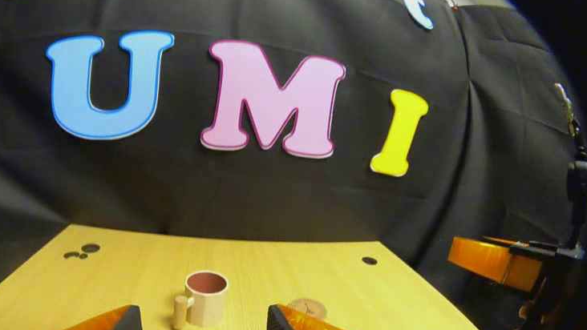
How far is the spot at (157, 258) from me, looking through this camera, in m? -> About 0.550 meters
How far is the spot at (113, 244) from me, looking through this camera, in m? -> About 0.547 meters
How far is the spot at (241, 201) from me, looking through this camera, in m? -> About 0.740 meters
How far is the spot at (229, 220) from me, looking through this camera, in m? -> About 0.750 meters
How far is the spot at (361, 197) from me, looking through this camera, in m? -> About 0.863 meters
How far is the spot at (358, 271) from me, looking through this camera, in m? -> About 0.721 meters
